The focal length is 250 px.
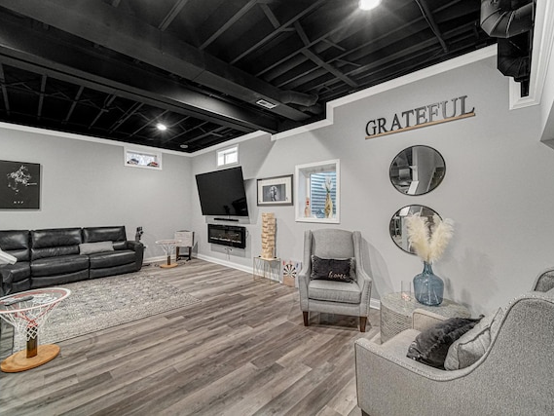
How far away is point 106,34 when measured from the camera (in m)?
2.18

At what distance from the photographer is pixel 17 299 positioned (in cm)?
235

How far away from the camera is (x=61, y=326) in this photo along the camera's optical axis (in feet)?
9.68

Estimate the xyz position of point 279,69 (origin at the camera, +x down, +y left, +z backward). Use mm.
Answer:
(-1809, -36, -3287)

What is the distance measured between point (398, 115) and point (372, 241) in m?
1.72

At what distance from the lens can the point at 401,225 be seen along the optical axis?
10.8 feet

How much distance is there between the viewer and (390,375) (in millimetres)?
1382

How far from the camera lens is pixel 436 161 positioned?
3.06 metres

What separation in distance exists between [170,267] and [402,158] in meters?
5.35

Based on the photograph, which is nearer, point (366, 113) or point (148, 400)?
point (148, 400)

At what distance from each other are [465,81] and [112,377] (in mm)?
4590

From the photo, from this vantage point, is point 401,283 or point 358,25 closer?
point 358,25

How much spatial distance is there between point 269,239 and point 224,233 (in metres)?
1.67

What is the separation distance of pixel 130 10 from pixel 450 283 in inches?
172

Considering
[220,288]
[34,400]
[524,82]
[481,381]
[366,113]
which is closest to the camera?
[481,381]

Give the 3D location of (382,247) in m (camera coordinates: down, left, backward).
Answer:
(0.55, -1.44, -3.48)

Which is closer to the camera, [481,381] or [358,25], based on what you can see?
[481,381]

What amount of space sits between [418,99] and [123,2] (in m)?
3.34

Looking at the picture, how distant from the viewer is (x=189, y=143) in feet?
22.1

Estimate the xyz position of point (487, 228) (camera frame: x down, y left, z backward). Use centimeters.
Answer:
(22, -225, -274)

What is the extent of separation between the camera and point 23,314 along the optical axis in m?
2.26

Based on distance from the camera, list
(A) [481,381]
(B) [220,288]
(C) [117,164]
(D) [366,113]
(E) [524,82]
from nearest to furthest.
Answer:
(A) [481,381] → (E) [524,82] → (D) [366,113] → (B) [220,288] → (C) [117,164]

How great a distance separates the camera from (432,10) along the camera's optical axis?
7.59 ft
